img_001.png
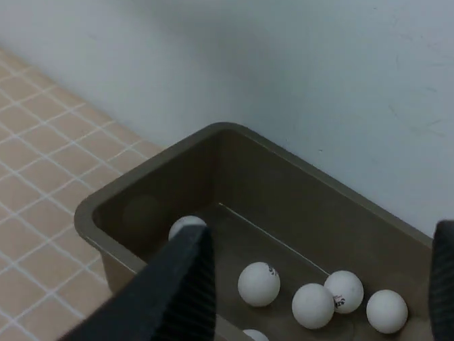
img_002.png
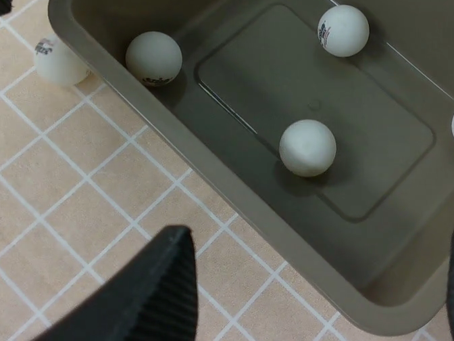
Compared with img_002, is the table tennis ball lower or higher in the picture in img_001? lower
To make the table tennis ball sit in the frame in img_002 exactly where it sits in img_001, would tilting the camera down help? no
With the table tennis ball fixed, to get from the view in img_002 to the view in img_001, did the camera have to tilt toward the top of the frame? yes
